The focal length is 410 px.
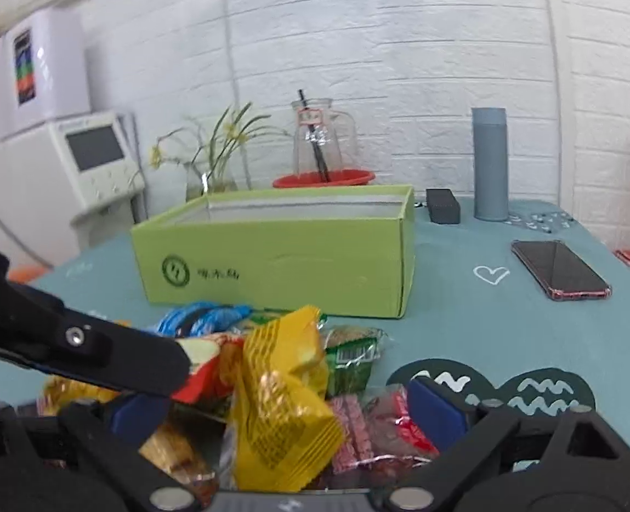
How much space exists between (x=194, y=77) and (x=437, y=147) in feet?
1.83

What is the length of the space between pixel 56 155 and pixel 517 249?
875 mm

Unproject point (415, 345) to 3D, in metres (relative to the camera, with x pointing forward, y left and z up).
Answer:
(0.315, -0.081, -0.070)

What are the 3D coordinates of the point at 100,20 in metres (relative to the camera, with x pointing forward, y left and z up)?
(0.852, 0.562, 0.645)

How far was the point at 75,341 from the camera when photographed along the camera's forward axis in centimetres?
9.6

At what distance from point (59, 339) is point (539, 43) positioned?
0.86 metres

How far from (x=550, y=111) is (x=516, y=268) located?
45.0 cm

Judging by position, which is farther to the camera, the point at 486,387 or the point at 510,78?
the point at 510,78

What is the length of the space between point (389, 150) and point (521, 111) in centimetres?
28.6

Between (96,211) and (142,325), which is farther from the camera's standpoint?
(96,211)

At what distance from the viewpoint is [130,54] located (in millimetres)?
869

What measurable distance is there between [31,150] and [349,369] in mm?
900

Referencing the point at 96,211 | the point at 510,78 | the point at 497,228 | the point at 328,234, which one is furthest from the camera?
the point at 96,211

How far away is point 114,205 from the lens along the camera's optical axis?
88.8cm

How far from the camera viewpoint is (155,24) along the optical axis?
827 millimetres

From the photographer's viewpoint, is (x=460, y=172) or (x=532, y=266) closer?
(x=532, y=266)

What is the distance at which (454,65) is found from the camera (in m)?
0.70

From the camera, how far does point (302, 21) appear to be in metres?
0.75

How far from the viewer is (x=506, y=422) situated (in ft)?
0.26

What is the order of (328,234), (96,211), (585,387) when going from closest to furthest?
(585,387) → (328,234) → (96,211)

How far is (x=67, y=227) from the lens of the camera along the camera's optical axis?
79.7cm

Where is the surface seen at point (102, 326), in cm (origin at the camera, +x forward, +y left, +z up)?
(10.4, 6.0, -2.0)

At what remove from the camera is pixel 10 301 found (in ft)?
0.25
